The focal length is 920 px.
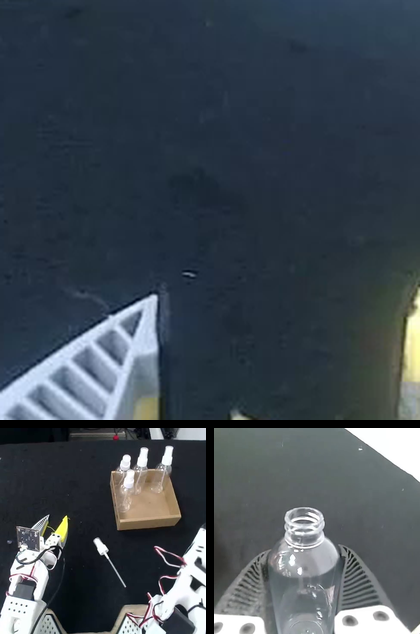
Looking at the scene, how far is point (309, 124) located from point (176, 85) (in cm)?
5.9

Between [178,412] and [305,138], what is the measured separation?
14.1cm

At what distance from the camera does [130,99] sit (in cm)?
37.4

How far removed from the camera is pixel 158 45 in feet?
1.339

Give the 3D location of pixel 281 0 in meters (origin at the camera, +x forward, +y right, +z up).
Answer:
(0.446, 0.035, 0.103)

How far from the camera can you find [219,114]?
36.8 cm

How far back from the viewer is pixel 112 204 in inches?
12.70

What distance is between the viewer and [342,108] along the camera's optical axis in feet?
1.229

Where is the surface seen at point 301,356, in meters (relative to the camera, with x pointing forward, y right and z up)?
(0.272, 0.027, -0.043)

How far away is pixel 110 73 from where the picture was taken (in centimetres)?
38.8

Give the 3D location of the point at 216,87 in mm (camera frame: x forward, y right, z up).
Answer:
(383, 3, 51)

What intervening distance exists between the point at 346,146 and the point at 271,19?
10.4 cm

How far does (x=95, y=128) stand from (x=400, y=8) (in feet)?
0.581

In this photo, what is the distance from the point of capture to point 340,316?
285mm

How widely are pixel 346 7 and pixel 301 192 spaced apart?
15.0cm

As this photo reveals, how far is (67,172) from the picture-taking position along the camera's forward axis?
0.335 m

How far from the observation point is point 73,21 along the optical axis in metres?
0.421

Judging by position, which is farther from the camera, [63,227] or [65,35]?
[65,35]

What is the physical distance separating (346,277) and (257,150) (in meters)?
0.074
